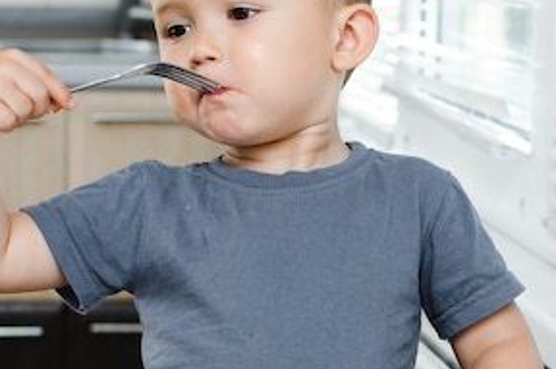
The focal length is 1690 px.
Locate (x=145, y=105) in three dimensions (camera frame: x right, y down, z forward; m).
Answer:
(-0.25, -0.15, 3.17)

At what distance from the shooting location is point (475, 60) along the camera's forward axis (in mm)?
2246

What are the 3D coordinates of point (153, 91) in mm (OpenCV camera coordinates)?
(-231, -172, 3162)

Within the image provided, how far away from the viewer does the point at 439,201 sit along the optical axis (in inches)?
56.1

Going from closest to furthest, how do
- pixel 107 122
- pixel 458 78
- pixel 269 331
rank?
pixel 269 331 → pixel 458 78 → pixel 107 122

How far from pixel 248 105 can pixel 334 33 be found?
124mm

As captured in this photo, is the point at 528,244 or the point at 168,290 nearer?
the point at 168,290

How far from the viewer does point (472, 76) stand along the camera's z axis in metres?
2.29

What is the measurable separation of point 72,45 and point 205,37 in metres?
2.22

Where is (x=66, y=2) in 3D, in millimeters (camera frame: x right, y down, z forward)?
(-469, -404, 3793)

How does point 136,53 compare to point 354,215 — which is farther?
point 136,53

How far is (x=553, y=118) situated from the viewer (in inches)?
76.1

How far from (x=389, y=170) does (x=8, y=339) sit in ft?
6.10

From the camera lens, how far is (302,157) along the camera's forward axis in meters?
1.45

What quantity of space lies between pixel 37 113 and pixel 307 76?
0.25 metres

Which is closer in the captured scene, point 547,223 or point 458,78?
point 547,223

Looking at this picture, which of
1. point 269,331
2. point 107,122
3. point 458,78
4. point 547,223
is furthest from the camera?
point 107,122

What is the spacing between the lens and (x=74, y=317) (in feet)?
10.5

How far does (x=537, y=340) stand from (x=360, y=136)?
1288mm

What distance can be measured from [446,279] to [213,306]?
0.20 meters

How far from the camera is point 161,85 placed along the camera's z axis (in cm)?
315

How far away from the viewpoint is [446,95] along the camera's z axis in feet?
7.72

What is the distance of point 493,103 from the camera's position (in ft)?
7.08
